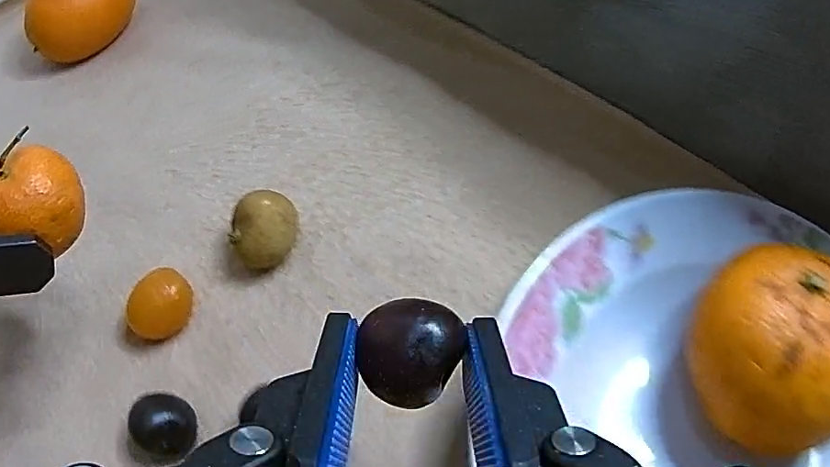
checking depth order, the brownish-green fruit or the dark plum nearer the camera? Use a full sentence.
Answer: Between the brownish-green fruit and the dark plum, the one closer to the camera is the dark plum.
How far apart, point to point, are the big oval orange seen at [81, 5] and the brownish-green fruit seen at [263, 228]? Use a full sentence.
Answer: The actual distance between the big oval orange and the brownish-green fruit is close to 198 mm.
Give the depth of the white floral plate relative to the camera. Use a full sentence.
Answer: The estimated depth of the white floral plate from the camera is 183 mm.
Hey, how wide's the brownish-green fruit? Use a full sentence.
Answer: The physical width of the brownish-green fruit comes out to 26 mm.
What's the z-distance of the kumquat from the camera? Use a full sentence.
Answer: The kumquat appears at a camera distance of 187 mm.
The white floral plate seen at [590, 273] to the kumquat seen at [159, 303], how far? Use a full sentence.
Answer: The straight-line distance between the white floral plate and the kumquat is 152 mm.
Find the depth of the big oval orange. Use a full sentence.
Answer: Measured from the camera, the big oval orange is 277 mm away.
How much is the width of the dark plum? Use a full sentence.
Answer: The true width of the dark plum is 22 mm.
